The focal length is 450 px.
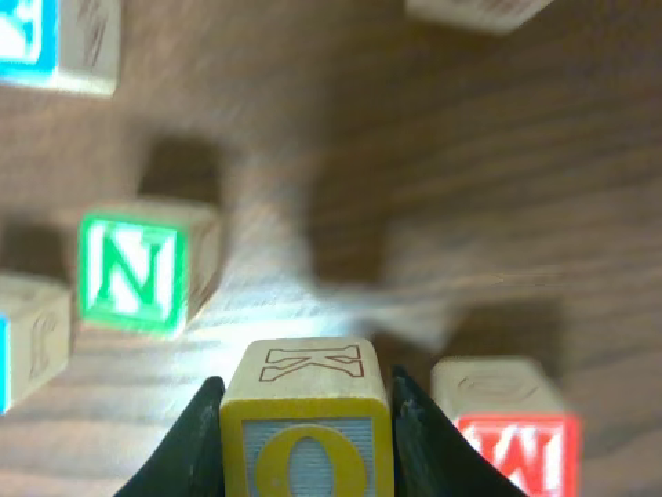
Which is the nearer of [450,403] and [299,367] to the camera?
[299,367]

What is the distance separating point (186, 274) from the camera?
0.114m

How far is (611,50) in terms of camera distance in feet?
0.418

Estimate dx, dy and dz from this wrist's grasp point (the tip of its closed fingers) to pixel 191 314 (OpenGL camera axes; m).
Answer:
(-0.031, 0.016, -0.029)

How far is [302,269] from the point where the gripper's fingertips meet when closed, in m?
0.056

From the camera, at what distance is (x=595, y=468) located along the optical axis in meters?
0.154

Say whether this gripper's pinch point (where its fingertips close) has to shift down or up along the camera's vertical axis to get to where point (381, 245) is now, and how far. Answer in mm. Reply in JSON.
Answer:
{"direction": "up", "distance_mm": 35}

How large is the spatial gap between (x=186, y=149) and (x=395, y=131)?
64 mm

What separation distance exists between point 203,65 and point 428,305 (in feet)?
0.333

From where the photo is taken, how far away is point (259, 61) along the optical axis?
0.131 m

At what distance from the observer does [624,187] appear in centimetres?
13.5

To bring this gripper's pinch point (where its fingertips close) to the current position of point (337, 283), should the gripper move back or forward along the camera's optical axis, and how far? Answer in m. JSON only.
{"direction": "forward", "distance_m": 0.049}

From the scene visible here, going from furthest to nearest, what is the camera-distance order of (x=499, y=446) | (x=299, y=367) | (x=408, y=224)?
1. (x=408, y=224)
2. (x=499, y=446)
3. (x=299, y=367)

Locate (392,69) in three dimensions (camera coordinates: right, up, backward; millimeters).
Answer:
(17, 51, -130)

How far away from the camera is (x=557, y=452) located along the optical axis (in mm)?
118

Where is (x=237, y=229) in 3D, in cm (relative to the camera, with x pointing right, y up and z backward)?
(-3.0, 0.6, -14.2)

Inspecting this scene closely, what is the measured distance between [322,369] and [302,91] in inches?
3.28

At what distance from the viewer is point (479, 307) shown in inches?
5.65

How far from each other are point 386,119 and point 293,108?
0.028 meters

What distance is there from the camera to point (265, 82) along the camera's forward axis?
0.132 meters

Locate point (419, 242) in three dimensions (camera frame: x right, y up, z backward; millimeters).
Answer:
(27, 2, -140)

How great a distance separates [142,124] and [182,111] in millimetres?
14

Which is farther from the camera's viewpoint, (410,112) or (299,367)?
(410,112)

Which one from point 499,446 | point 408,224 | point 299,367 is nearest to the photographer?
point 299,367

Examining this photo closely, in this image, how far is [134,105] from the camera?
135 mm
